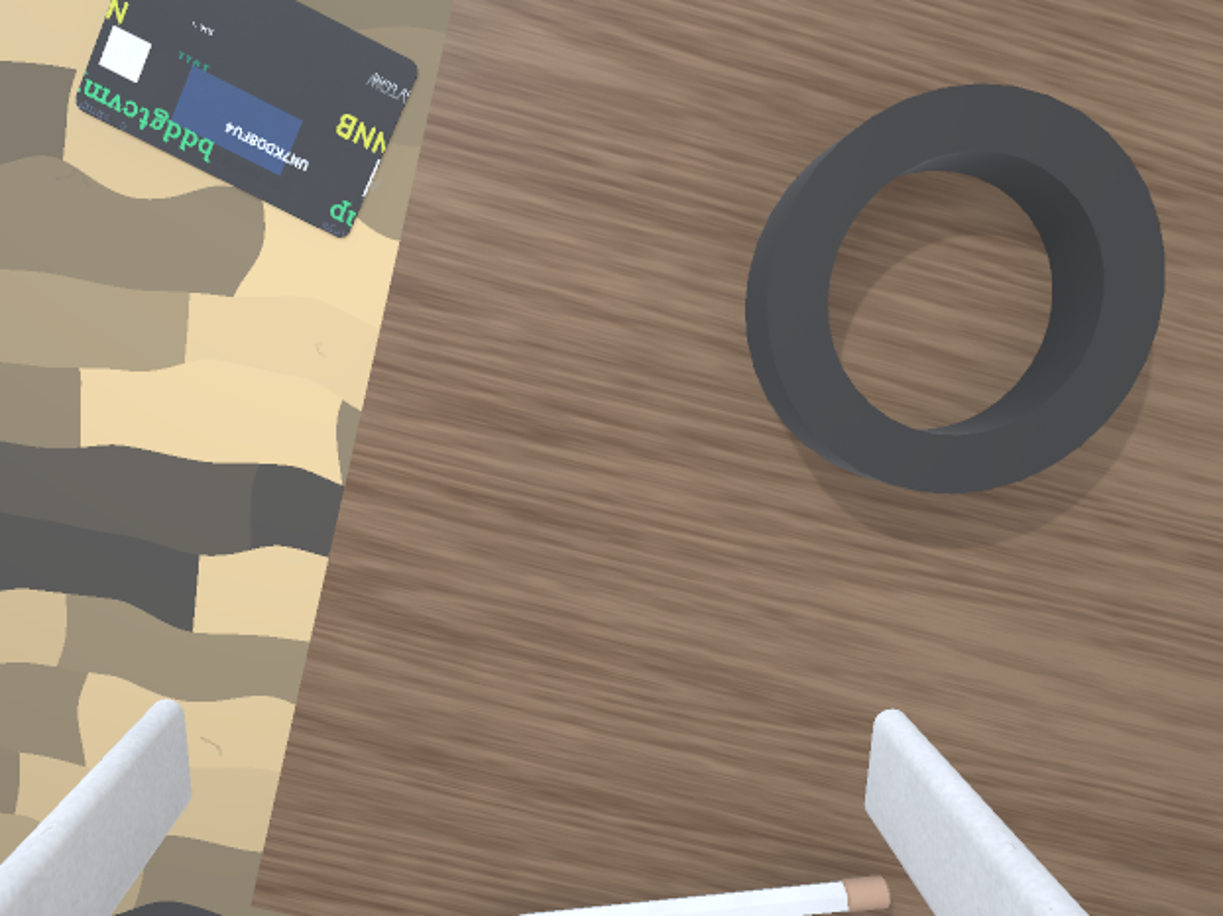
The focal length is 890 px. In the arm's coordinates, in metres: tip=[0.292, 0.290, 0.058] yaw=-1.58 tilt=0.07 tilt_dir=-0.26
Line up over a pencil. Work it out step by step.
Pencil: pixel (689, 911)
Where the gripper would land: (520, 551)
Error right in the picture ≈ 0.056 m
Error up in the picture ≈ -0.117 m
Picture right, in the arm's axes = (cos(yaw), sin(yaw)) = (cos(-1.58), sin(-1.58)) = (-0.009, -1.000)
Picture up, in the arm's axes = (-sin(yaw), cos(yaw)) = (1.000, -0.009)
Move = error right · picture right + error up · picture up = 0.056 · (-0.009, -1.000) + (-0.117) · (1.000, -0.009) = (-0.118, -0.055) m
Target = tip + move = (0.292, 0.290) + (-0.118, -0.055) = (0.174, 0.235) m
Distance to move = √((-0.118)² + (-0.055)²) = 0.130 m
Lined up before moving (within 0.02 m)? 0.130 ≥ 0.02, so no
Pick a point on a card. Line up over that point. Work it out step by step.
Card: pixel (252, 97)
Where the gripper would land: (520, 551)
Error right in the picture ≈ -0.079 m
Error up in the picture ≈ 0.132 m
Picture right, in the arm's axes = (cos(yaw), sin(yaw)) = (cos(-1.58), sin(-1.58)) = (-0.009, -1.000)
Picture up, in the arm's axes = (-sin(yaw), cos(yaw)) = (1.000, -0.009)
Move = error right · picture right + error up · picture up = -0.079 · (-0.009, -1.000) + 0.132 · (1.000, -0.009) = (0.133, 0.078) m
Target = tip + move = (0.292, 0.290) + (0.133, 0.078) = (0.425, 0.368) m
Distance to move = √(0.133² + 0.078²) = 0.154 m
Lined up before moving (within 0.02 m)? 0.154 ≥ 0.02, so no
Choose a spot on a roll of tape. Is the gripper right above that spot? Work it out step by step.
Roll of tape: pixel (1084, 258)
Where the gripper would land: (520, 551)
Error right in the picture ≈ 0.157 m
Error up in the picture ≈ 0.089 m
Picture right, in the arm's axes = (cos(yaw), sin(yaw)) = (cos(-1.58), sin(-1.58)) = (-0.009, -1.000)
Picture up, in the arm's axes = (-sin(yaw), cos(yaw)) = (1.000, -0.009)
Move = error right · picture right + error up · picture up = 0.157 · (-0.009, -1.000) + 0.089 · (1.000, -0.009) = (0.088, -0.158) m
Target = tip + move = (0.292, 0.290) + (0.088, -0.158) = (0.380, 0.132) m
Distance to move = √(0.088² + (-0.158)²) = 0.181 m
Lined up (within 0.02 m)? 0.181 ≥ 0.02, so no
